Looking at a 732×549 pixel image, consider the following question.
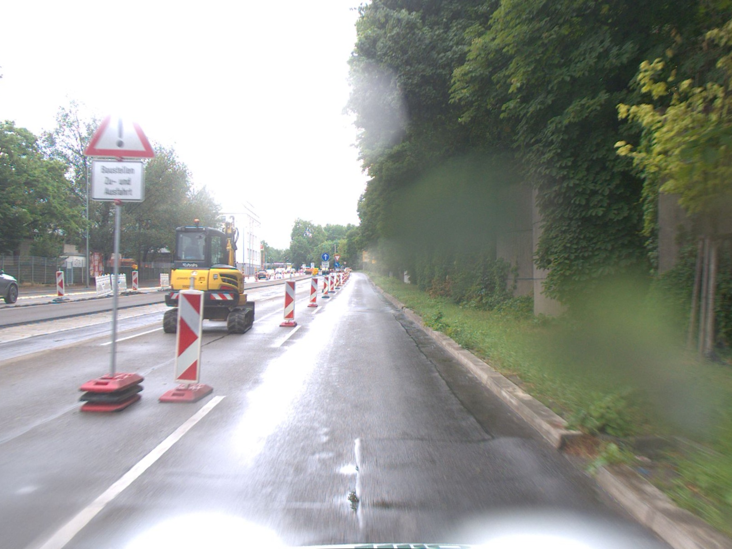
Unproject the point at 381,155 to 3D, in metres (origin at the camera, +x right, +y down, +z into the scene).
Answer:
(1.11, -7.95, 51.71)

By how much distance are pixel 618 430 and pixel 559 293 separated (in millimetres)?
11171

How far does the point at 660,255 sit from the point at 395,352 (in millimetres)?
5255

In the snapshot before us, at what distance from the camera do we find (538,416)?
756 centimetres

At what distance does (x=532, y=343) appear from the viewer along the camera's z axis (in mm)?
12700

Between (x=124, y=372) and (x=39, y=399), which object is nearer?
(x=39, y=399)

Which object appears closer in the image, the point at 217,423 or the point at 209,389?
the point at 217,423

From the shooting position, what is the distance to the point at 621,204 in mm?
15951

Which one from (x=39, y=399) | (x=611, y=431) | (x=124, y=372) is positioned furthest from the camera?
(x=124, y=372)

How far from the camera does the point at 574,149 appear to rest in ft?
52.9

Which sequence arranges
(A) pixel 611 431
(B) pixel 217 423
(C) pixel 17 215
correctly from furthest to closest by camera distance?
(C) pixel 17 215, (B) pixel 217 423, (A) pixel 611 431

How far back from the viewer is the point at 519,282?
24.2 metres

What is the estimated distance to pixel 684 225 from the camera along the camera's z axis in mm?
13390

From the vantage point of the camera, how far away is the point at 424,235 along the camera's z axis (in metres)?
48.0

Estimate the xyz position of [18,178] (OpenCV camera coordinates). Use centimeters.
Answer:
(-2595, -685, 5548)

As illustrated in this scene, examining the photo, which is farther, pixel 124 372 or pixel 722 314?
pixel 722 314

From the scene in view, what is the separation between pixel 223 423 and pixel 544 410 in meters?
3.25

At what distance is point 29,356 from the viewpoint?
12909mm

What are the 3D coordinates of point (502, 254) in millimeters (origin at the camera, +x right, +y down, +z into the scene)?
(4678, -660, 25205)

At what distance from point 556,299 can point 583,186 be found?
4.43 meters

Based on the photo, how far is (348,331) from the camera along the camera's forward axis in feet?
63.4

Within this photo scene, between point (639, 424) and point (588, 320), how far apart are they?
35.9ft

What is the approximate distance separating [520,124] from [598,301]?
237 inches
